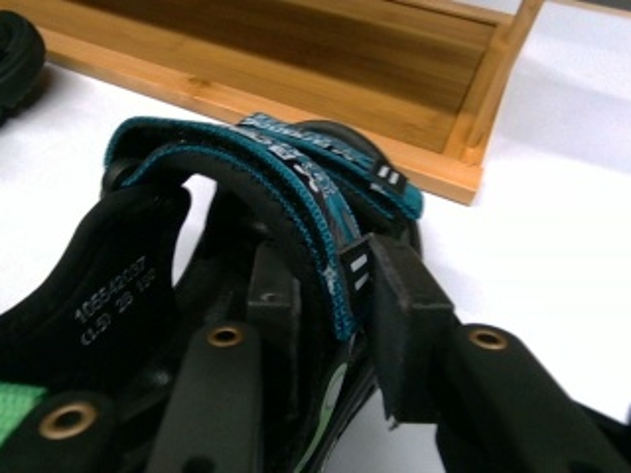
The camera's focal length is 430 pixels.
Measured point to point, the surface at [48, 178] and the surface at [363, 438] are 184 mm apart.
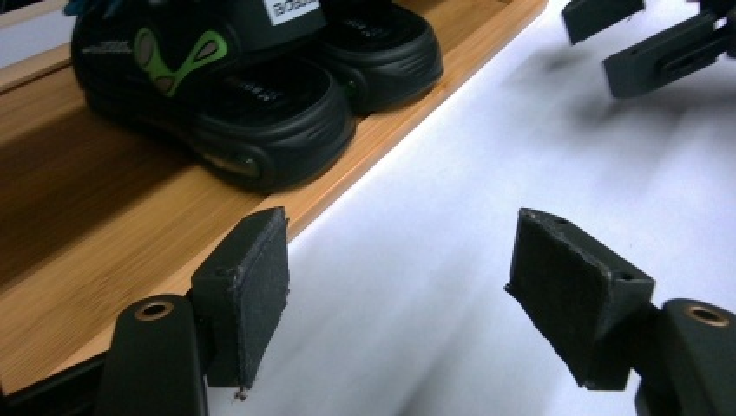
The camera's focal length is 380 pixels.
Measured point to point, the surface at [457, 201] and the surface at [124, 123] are 182 mm apart.
